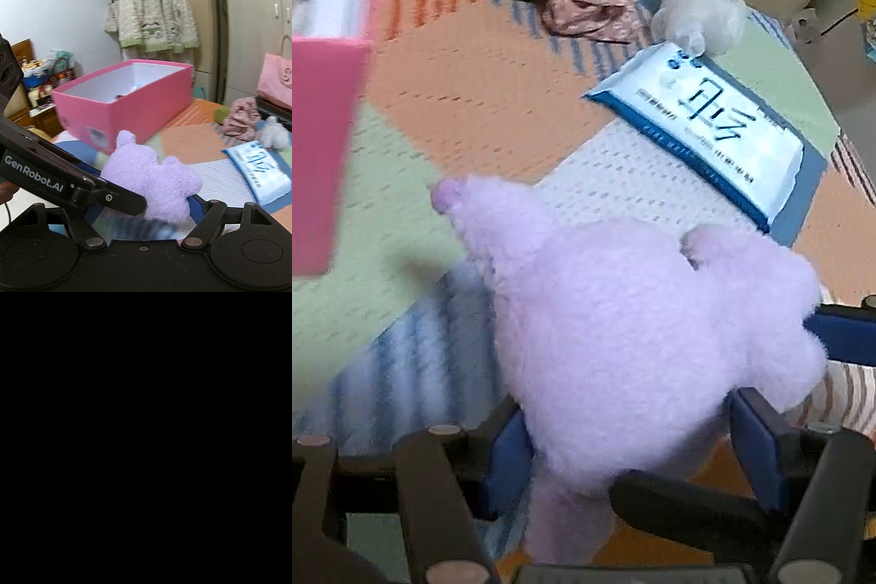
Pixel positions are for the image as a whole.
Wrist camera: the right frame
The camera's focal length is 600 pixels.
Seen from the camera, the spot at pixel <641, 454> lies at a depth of 13.2 cm.
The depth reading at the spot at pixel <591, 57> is 34.1 cm.
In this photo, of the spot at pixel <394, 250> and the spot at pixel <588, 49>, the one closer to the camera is the spot at pixel <394, 250>.
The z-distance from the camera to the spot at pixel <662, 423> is 13.3 cm.
